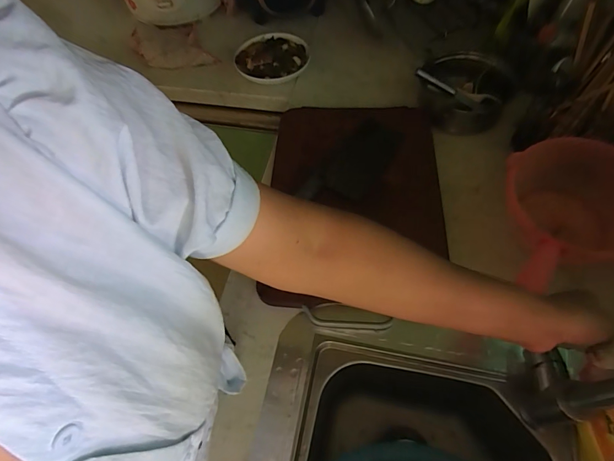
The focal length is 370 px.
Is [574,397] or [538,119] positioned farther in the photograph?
[538,119]

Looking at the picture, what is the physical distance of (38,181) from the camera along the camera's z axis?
165 millimetres

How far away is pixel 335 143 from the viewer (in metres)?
0.67

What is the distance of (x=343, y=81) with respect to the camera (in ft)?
2.60

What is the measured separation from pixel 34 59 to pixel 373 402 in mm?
604

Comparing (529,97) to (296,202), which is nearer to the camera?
(296,202)

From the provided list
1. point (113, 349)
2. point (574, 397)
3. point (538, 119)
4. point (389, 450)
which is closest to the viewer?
point (113, 349)

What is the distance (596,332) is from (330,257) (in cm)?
24.2

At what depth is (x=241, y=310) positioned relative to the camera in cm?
54.6

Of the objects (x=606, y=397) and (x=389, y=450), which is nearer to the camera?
(x=606, y=397)

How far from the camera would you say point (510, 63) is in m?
0.71

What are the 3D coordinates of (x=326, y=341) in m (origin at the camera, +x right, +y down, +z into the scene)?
(0.026, 0.153, 0.517)

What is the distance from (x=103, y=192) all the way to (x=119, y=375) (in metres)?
0.10

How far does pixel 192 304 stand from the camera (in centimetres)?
25.3

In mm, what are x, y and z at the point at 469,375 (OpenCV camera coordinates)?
(213, 191, 492)

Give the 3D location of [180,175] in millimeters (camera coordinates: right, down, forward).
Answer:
(-74, -32, 219)

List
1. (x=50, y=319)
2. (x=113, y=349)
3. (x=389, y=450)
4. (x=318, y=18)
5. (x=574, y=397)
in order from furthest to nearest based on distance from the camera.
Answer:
1. (x=318, y=18)
2. (x=389, y=450)
3. (x=574, y=397)
4. (x=113, y=349)
5. (x=50, y=319)

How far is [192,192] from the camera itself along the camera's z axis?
0.729 ft

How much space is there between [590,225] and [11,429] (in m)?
0.72

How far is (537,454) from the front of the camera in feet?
1.75

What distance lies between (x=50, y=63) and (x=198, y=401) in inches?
8.44

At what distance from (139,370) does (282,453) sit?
306 mm

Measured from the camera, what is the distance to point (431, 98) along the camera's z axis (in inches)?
27.90
